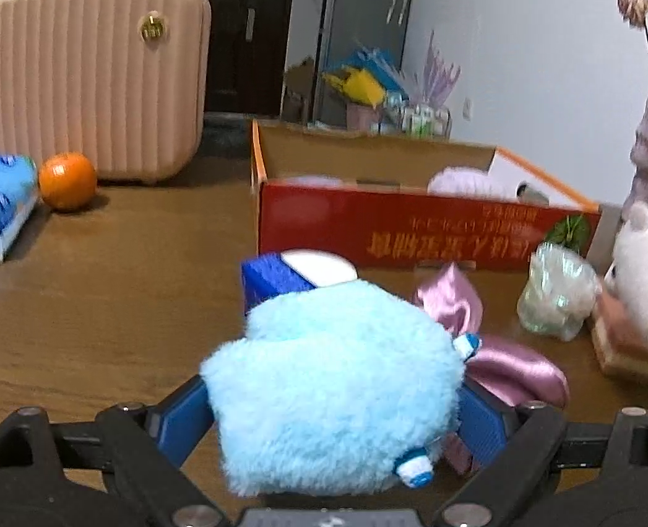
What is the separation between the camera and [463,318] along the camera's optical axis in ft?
0.801

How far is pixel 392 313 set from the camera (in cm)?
14.7

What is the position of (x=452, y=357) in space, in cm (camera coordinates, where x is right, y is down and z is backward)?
(3.9, 2.9, -13.7)

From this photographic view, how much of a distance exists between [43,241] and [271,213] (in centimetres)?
21.4

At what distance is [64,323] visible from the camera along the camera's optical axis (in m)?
0.269

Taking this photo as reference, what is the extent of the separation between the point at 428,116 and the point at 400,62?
1.185m

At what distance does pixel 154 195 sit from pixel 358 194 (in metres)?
0.250

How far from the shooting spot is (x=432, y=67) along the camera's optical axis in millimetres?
2302

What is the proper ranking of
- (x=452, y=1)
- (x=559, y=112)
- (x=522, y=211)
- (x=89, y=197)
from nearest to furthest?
(x=522, y=211), (x=89, y=197), (x=559, y=112), (x=452, y=1)

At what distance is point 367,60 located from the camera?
2.528 metres

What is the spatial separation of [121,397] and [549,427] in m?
0.212

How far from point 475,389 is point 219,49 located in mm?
4888

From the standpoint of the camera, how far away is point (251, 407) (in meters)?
0.122

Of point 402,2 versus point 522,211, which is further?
point 402,2

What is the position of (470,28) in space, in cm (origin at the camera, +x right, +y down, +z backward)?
(64.9, -105.6, -181.7)

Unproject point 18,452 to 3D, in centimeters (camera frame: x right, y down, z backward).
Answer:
(-6.6, 4.1, -7.8)

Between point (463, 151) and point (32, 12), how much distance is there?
55.7 centimetres

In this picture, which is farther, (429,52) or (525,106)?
(429,52)

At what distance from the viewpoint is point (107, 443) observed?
0.082 meters

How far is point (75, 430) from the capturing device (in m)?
0.090

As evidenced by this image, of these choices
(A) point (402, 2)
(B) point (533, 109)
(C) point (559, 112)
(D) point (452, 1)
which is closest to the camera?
(C) point (559, 112)

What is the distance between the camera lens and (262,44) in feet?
14.271
